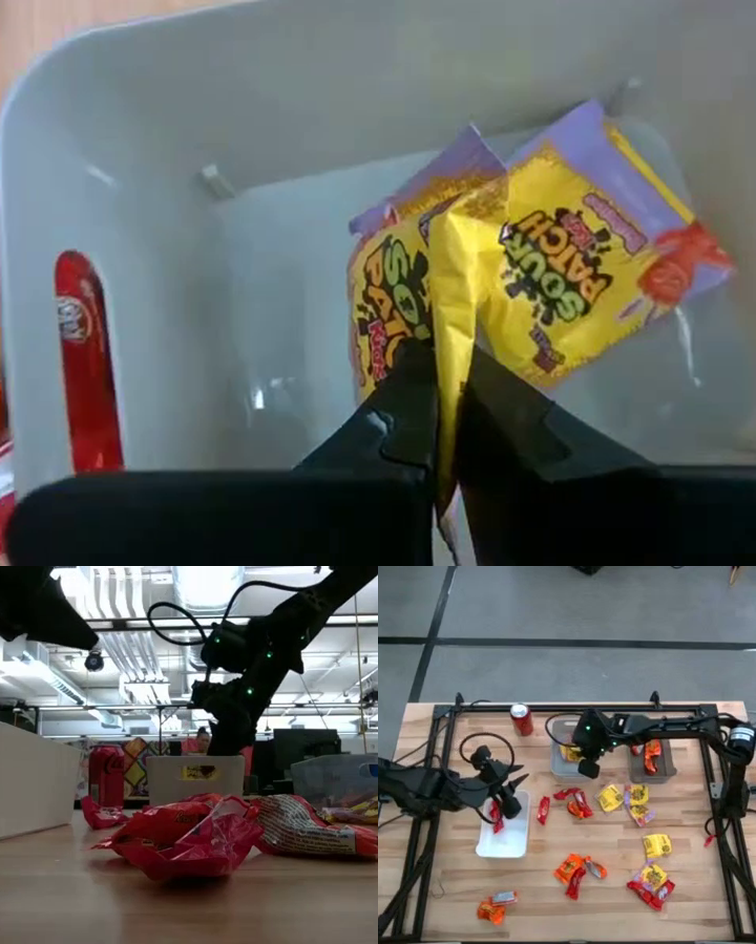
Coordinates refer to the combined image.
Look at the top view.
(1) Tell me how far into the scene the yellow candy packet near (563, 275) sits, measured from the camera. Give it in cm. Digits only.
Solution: 16.4
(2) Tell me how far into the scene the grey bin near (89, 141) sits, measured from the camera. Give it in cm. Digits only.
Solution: 12.2
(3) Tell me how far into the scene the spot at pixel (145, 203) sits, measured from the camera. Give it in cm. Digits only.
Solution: 14.7
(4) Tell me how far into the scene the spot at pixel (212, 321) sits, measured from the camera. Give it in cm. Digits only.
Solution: 17.4
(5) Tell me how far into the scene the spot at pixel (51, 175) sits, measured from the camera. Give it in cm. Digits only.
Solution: 11.4
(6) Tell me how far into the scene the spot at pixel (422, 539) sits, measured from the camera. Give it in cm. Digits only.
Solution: 3.7
